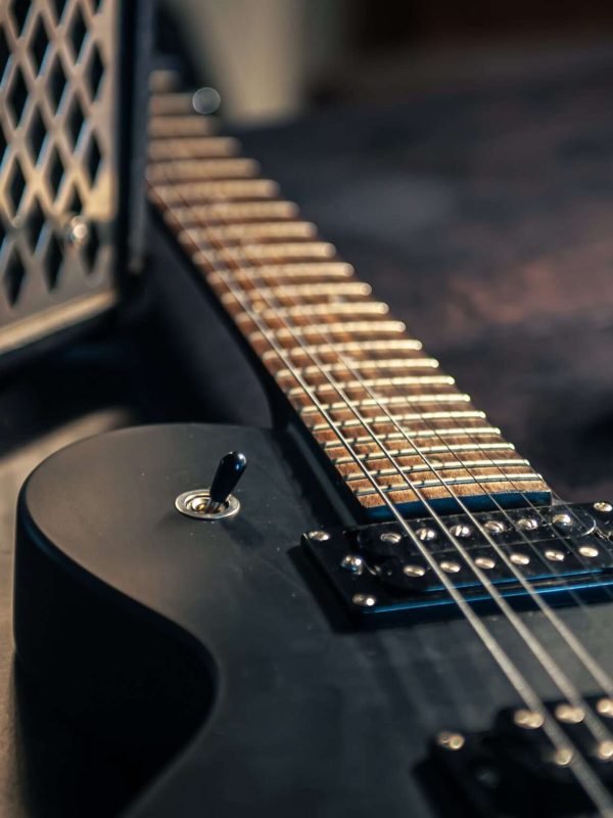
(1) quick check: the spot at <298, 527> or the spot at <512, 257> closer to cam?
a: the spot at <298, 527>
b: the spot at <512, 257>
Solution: a
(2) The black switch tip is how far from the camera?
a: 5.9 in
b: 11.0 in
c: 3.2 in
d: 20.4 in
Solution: d
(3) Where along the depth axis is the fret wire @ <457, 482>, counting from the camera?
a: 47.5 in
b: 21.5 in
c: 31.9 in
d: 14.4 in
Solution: b
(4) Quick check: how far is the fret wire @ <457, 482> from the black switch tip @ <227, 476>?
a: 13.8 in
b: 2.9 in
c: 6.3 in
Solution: b
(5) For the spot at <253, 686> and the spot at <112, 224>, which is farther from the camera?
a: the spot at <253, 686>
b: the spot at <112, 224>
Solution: b
